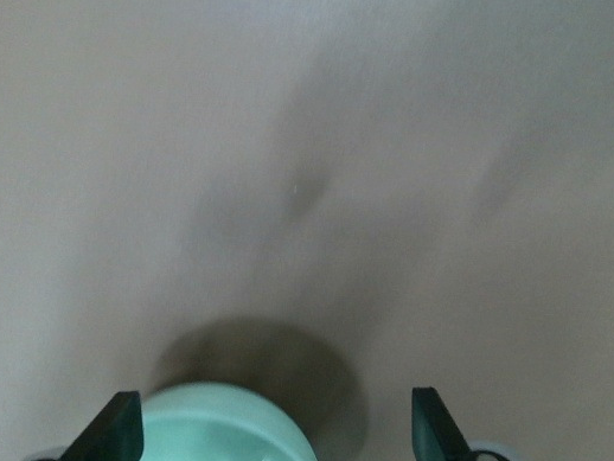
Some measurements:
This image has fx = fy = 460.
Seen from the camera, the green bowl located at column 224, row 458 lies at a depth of 0.245 metres.
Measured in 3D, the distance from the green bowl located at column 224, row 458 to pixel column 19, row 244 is 0.164 metres.
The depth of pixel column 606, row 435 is 0.260 metres.
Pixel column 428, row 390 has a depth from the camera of 0.144 metres.
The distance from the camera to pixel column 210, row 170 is 0.237 metres.
